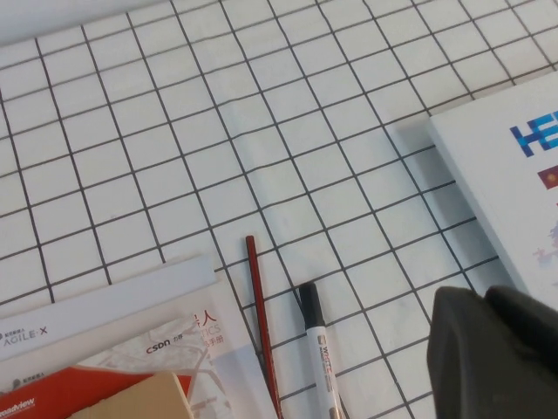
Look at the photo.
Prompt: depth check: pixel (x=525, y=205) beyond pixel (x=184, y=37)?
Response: no

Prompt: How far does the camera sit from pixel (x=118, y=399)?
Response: The depth is 38.2 cm.

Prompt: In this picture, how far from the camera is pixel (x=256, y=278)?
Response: It's 45.1 cm away.

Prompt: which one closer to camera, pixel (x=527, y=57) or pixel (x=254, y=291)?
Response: Pixel (x=254, y=291), by the look of it.

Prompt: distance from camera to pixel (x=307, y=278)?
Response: Its depth is about 45.6 cm.

